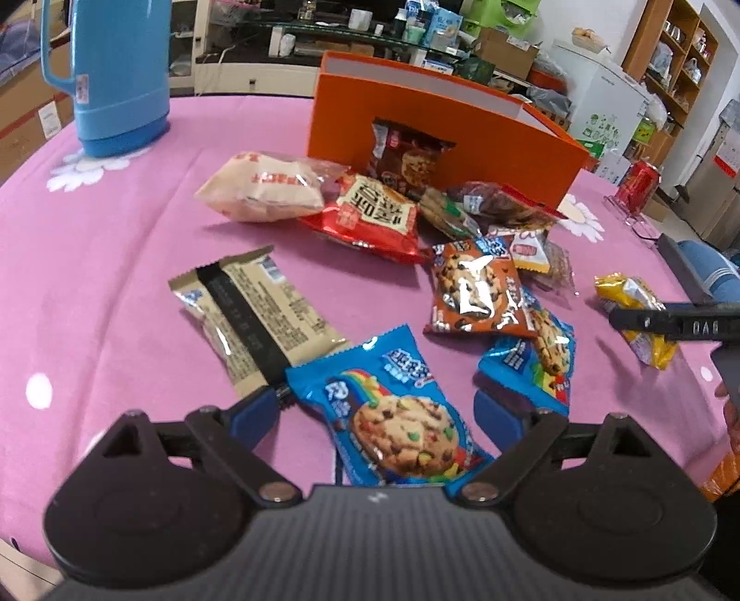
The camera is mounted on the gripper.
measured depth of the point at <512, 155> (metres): 0.298
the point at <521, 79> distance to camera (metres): 1.440
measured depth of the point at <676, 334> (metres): 0.167
